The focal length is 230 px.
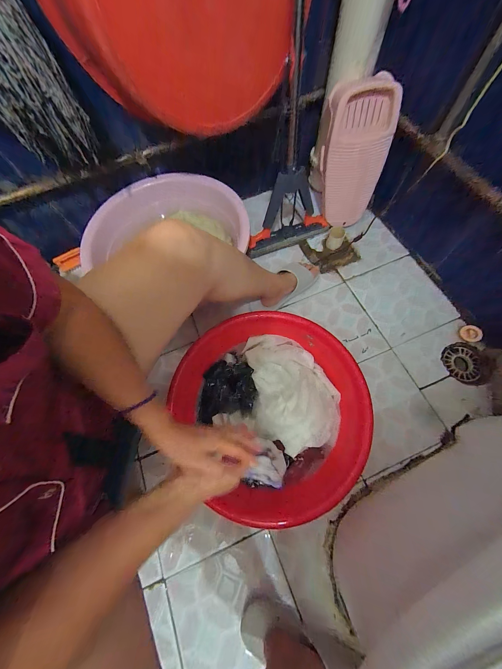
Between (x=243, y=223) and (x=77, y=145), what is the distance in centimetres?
39.2

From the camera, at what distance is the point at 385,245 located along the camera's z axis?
78.8cm

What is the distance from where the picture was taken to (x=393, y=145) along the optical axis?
635 millimetres

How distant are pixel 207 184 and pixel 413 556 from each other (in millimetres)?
966

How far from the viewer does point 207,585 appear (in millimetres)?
503

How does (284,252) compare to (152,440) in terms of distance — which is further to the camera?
(284,252)

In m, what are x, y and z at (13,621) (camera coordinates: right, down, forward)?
(-0.195, 0.234, 0.190)

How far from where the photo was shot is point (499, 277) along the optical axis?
585 millimetres

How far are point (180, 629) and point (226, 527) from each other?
185 mm

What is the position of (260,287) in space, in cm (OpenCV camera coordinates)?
(2.2, -11.3, 55.1)

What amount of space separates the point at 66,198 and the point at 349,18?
37.92 inches

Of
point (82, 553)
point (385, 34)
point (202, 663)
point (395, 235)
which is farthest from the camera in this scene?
point (395, 235)

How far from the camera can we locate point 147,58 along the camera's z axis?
527 millimetres

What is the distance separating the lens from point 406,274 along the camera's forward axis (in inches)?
29.28

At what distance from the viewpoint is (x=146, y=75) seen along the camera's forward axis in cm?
56.1

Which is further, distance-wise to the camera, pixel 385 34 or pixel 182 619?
pixel 385 34

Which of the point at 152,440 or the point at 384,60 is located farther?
the point at 384,60

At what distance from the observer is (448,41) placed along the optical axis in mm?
566

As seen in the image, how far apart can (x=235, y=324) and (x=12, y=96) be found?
0.562m

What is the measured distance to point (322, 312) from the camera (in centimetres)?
71.1

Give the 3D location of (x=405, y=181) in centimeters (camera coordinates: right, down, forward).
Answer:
(45.3, -45.2, 68.0)

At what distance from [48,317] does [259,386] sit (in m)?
0.431

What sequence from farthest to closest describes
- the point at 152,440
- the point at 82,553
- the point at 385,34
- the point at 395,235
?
the point at 395,235 > the point at 385,34 > the point at 152,440 > the point at 82,553
